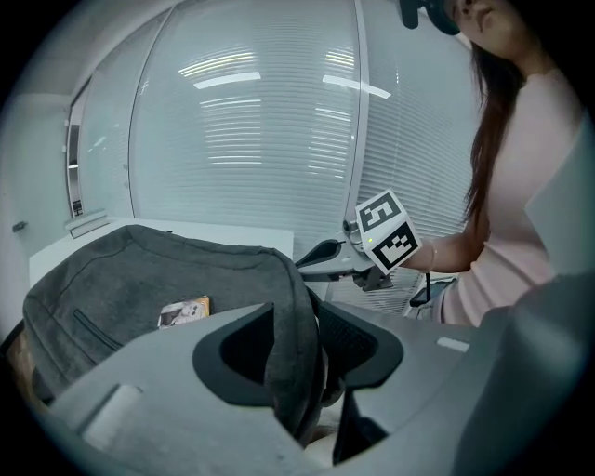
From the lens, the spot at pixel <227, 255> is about twenty-five centimetres away.
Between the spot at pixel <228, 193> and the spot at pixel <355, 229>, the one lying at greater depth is the spot at pixel <228, 193>.
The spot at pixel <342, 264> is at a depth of nineteen centimetres.
